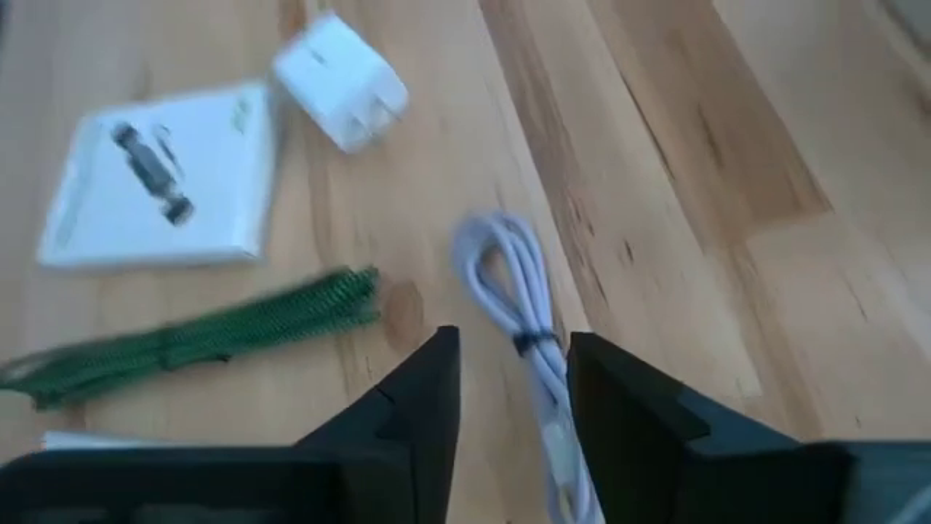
- approx. length of the white cube: 5.3cm
- the white cube width estimate: 3.8cm
- the white cube depth: 19.2cm
